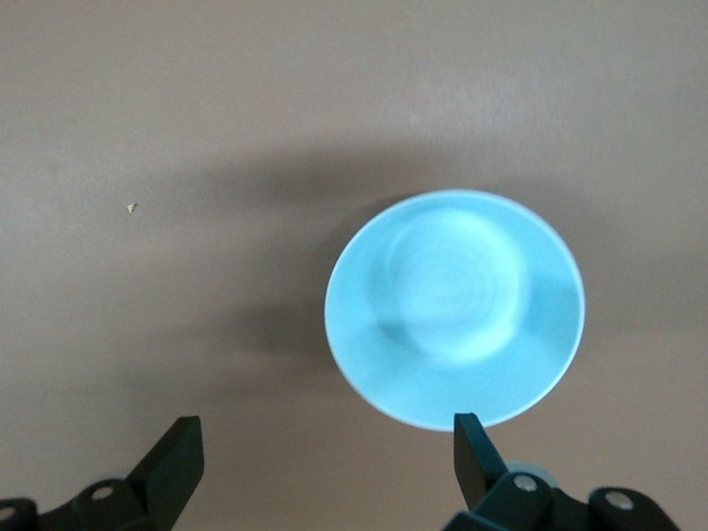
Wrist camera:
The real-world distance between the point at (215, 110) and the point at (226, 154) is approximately 25mm.
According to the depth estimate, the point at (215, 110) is 240mm from the camera.
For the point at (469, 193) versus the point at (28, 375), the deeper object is the point at (28, 375).
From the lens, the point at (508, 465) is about 269mm away.
